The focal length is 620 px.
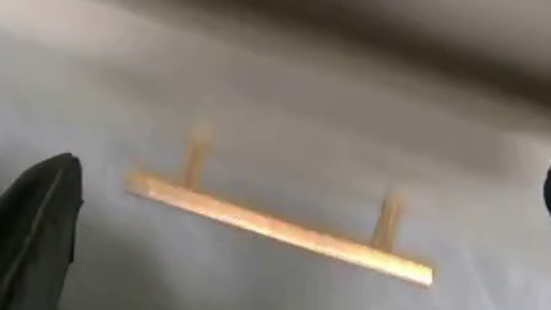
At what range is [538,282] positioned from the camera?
0.71 m

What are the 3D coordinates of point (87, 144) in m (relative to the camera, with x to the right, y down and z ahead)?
(-0.222, -0.012, 0.725)

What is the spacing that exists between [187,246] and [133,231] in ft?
0.22

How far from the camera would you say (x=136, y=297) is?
0.70m

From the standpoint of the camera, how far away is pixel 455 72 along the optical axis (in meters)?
0.36

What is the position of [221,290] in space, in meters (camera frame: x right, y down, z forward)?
(-0.063, 0.155, 0.701)

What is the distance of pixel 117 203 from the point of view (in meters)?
0.72

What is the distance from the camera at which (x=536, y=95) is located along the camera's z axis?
1.192ft

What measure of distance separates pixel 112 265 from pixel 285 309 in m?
0.21

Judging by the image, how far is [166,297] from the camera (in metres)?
0.70

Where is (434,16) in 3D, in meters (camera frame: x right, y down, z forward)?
(0.094, -0.082, 0.370)

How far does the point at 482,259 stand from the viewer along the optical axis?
712mm

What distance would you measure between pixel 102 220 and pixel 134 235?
41 millimetres

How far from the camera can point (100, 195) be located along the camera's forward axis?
2.344 ft

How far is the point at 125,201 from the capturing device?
71.9cm
